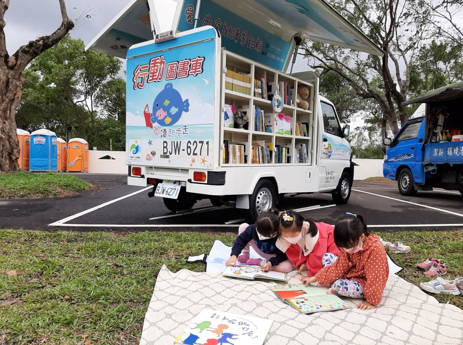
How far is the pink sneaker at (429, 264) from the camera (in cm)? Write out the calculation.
Edges: (416, 266), (444, 264)
Physical size across the view ≈ 27.9 cm
Apparent size = √((444 - 416)² + (266 - 264)²) = 28 px
Focal length ≈ 340 px
Depth = focal length · physical size / apparent size = 340 · 27.9 / 28 = 338.8 cm
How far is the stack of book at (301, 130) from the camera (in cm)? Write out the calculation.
Edges: (301, 122), (301, 136)
Physical size across the view ≈ 25.7 cm
Apparent size = 136 - 122 = 14 px
Depth = focal length · physical size / apparent size = 340 · 25.7 / 14 = 624.1 cm
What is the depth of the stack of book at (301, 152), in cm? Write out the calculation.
Edges: (301, 143), (301, 163)
Physical size across the view ≈ 37.3 cm
Apparent size = 163 - 143 = 20 px
Depth = focal length · physical size / apparent size = 340 · 37.3 / 20 = 634.1 cm
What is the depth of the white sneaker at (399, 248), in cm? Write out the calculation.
Edges: (388, 248), (411, 248)
Physical size across the view ≈ 26.1 cm
Apparent size = 411 - 388 = 23 px
Depth = focal length · physical size / apparent size = 340 · 26.1 / 23 = 385.8 cm
